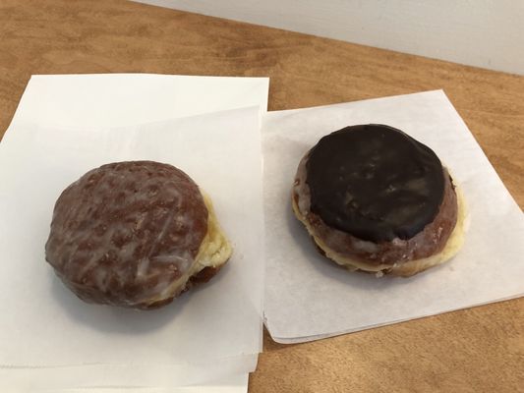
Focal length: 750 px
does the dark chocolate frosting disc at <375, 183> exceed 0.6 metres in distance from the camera no
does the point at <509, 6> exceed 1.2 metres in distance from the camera no
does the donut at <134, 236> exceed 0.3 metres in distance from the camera yes
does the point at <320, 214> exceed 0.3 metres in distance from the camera yes
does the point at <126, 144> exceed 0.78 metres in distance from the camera no
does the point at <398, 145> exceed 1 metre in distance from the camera no
